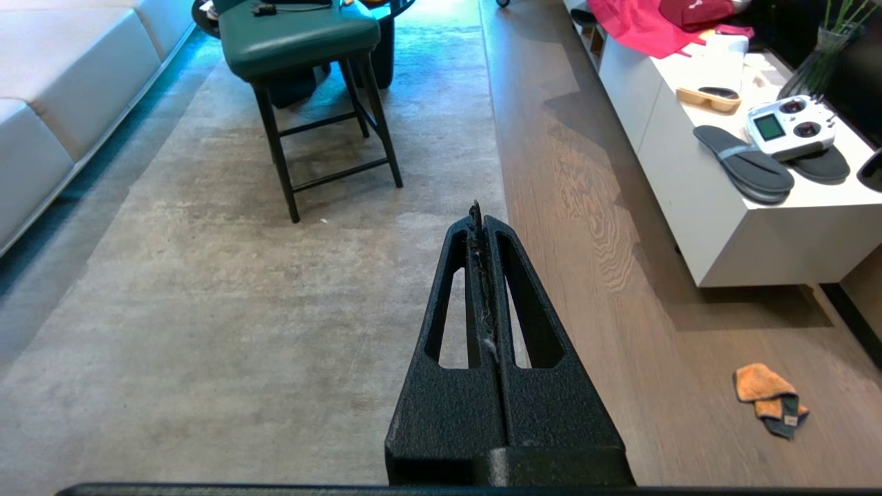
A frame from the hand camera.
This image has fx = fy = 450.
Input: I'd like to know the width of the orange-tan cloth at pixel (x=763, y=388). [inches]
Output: Roughly 4.1 in
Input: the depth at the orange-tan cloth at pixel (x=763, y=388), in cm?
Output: Roughly 108.2 cm
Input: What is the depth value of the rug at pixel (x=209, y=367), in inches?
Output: Roughly 48.5 in
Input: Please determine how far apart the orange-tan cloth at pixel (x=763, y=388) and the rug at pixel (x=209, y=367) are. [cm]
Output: Roughly 144.8 cm
